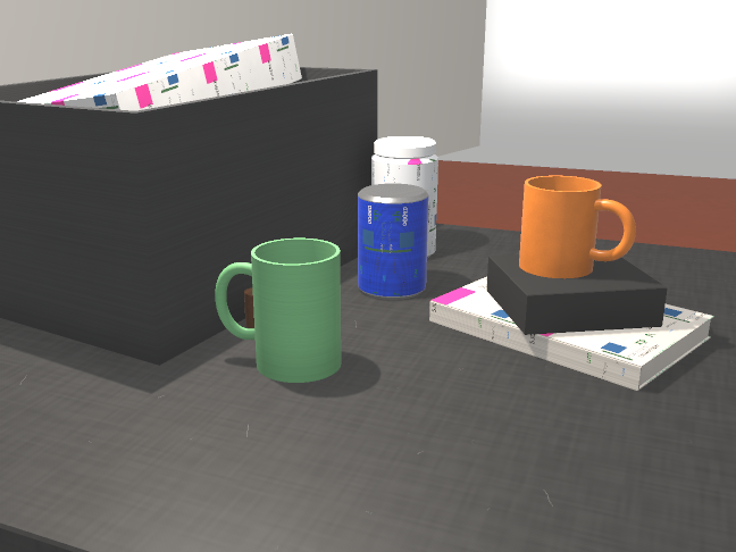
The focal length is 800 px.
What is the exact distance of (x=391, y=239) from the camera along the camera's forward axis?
819 millimetres

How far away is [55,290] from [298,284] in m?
0.259

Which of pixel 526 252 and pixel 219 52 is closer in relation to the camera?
pixel 526 252

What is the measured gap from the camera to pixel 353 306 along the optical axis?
0.828m

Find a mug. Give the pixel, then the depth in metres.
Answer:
(567,226), 0.716 metres

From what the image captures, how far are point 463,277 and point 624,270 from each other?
0.203 m

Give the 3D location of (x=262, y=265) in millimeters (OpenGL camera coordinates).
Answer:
(-85, 9, -638)

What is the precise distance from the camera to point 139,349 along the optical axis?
0.699 m

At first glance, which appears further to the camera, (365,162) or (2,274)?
(365,162)

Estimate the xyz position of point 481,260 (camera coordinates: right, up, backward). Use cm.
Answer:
(13.5, 1.8, -96.9)

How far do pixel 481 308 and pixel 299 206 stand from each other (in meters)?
0.224

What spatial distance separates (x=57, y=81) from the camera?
89.1 cm

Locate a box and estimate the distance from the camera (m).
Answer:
(577,298), 0.701 m

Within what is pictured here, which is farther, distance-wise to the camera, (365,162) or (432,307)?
(365,162)

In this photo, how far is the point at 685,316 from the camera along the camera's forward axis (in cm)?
74.8

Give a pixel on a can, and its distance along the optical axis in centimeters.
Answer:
[392,241], 82.0 centimeters

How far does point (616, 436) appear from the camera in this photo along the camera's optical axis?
58.9 cm

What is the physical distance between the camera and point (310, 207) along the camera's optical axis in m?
0.868

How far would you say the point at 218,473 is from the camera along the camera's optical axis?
53.6 centimetres

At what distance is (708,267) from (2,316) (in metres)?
0.779
